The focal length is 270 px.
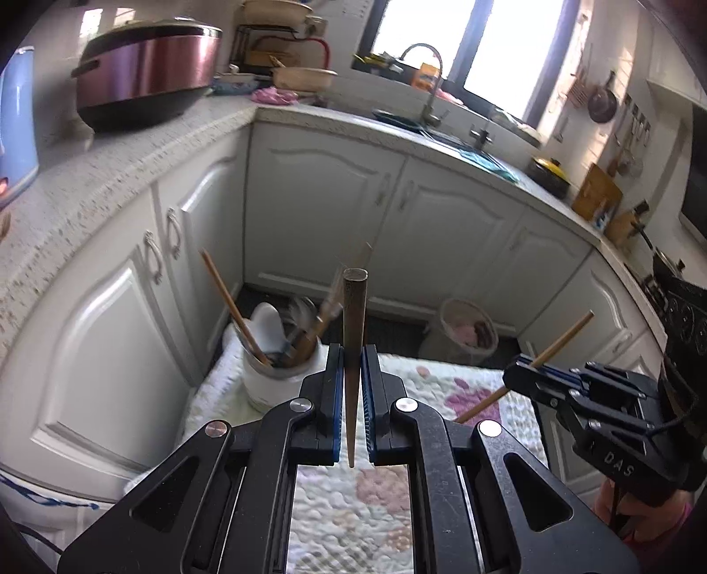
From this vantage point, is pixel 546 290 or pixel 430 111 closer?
pixel 430 111

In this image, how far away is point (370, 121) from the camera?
0.686 m

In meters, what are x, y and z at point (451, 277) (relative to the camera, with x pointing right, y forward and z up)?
(0.394, 1.001, 0.044)

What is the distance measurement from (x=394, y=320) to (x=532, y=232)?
0.696m

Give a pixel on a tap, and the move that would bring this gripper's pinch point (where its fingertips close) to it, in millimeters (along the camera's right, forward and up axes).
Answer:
[439,73], offset (369, 680, 913)

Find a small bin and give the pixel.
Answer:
(468, 334)

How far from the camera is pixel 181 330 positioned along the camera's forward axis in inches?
21.57

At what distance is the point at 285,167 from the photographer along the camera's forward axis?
2.416 ft

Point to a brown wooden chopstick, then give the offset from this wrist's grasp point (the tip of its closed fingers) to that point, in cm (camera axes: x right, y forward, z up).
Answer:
(354, 318), offset (0.2, -2.9, 2.4)

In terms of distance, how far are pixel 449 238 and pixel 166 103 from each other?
88.9 centimetres

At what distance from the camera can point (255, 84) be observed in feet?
2.407

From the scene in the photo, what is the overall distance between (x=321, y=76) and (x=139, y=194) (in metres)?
0.802

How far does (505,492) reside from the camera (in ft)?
0.132

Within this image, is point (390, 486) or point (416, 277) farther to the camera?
point (416, 277)

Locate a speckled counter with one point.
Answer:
[102, 181]

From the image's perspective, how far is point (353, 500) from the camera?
27.4 cm

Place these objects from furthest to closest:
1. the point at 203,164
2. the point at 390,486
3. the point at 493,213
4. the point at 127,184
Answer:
the point at 493,213 → the point at 203,164 → the point at 390,486 → the point at 127,184

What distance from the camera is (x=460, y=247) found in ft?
2.955

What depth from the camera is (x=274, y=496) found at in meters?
0.046

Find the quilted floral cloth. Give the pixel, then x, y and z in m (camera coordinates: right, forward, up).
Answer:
[441, 389], at (0.158, 0.428, -0.173)

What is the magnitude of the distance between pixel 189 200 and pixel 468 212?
788mm

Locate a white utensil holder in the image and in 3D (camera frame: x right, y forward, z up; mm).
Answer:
(274,375), at (-78, 265, -90)

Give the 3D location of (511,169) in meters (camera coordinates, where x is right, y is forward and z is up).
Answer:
(0.732, 0.985, 0.540)
